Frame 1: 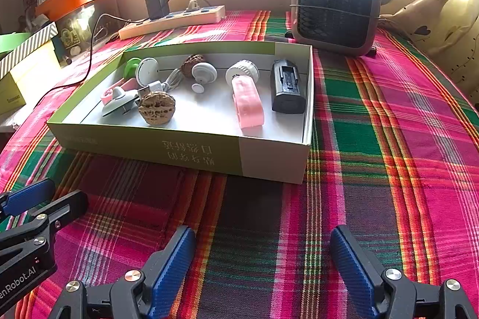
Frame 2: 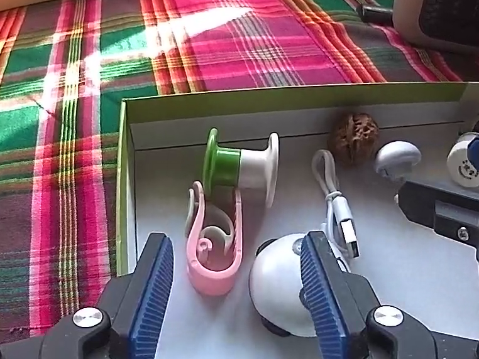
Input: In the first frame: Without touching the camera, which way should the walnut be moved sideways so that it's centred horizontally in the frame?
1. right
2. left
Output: 1
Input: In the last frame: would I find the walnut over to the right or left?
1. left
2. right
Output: 2
